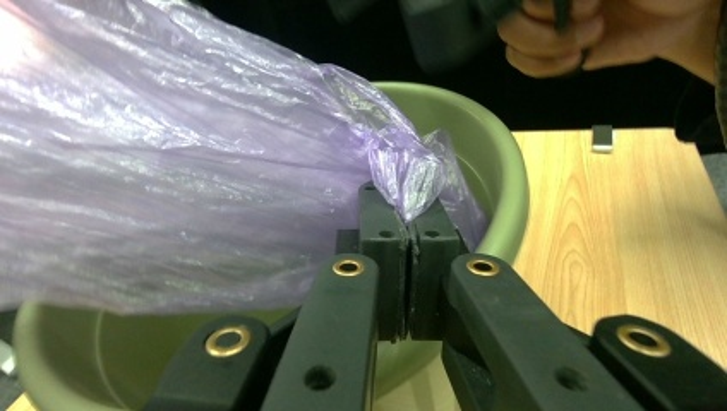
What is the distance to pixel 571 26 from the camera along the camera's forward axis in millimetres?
181

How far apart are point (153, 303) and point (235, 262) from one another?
0.091ft

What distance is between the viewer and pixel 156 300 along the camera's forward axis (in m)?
0.115

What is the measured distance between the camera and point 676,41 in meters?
0.187

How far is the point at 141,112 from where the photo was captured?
0.388 ft

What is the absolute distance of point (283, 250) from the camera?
122mm

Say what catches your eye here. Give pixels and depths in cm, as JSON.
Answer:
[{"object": "bag", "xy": [172, 172], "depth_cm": 11.2}]

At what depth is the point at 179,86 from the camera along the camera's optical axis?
4.94 inches

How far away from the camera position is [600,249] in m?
0.333

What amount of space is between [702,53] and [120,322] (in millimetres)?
322

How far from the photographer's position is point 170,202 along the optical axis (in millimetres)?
110

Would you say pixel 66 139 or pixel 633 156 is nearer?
pixel 66 139

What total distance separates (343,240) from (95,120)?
0.085 meters

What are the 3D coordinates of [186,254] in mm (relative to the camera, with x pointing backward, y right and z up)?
(-113, -54, -15)

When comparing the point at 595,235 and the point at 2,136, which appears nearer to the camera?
the point at 2,136

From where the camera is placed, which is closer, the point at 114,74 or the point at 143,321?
the point at 114,74

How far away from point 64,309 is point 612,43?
0.287m

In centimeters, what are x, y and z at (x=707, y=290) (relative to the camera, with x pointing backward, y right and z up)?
(-28.1, 26.2, -6.4)
